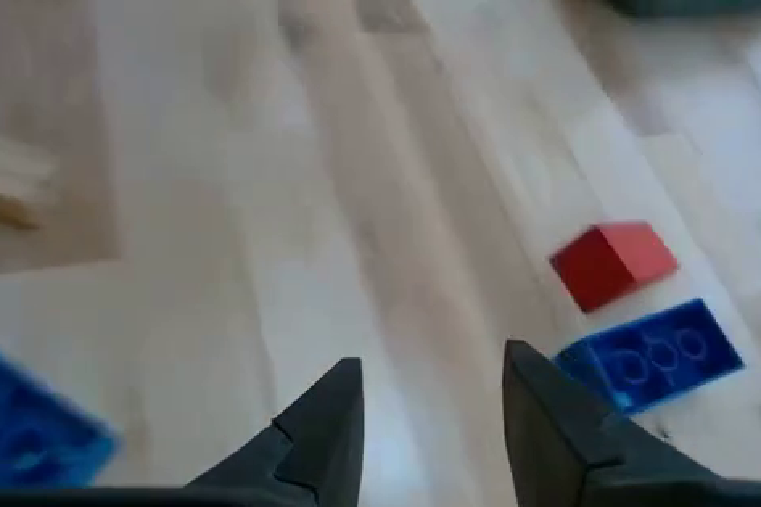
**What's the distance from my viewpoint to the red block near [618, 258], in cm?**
Approximately 21.0 cm.

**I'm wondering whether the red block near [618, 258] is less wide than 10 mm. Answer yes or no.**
No.

